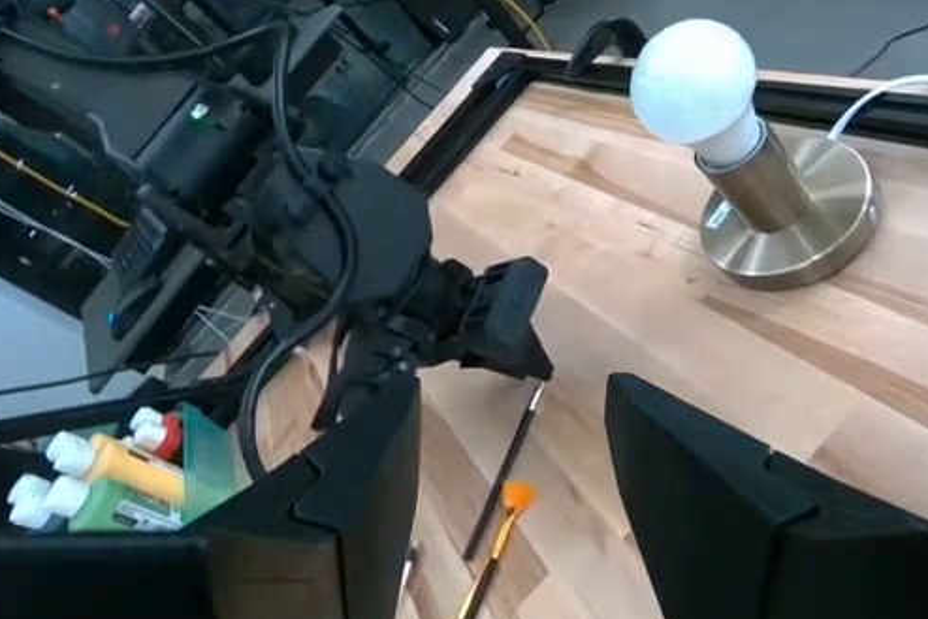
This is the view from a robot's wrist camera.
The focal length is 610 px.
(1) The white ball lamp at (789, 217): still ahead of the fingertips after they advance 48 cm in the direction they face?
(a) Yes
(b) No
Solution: b
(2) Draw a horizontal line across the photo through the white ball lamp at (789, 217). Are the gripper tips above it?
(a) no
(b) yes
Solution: a
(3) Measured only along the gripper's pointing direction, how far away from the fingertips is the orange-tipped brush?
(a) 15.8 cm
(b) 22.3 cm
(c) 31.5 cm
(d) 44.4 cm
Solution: b
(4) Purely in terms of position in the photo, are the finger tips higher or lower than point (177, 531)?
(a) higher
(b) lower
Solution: a
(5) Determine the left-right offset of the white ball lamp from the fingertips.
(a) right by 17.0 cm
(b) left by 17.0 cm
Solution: a
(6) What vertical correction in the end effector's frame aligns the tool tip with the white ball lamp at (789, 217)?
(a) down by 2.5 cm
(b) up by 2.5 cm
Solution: a
